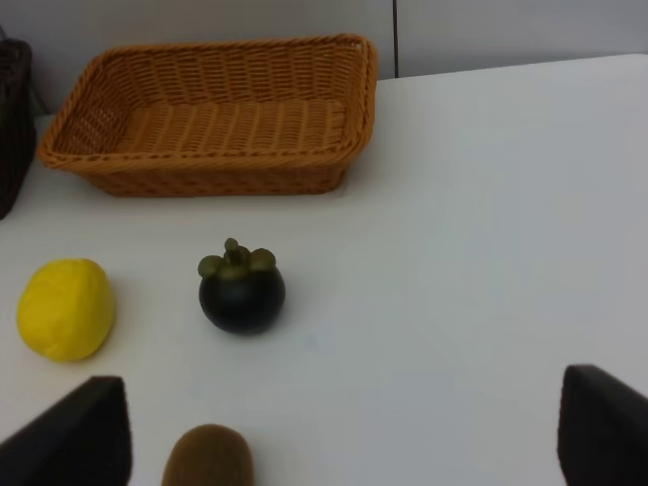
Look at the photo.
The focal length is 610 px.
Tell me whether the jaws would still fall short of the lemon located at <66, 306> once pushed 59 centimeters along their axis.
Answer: Nope
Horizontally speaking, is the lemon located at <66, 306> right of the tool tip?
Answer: Nope
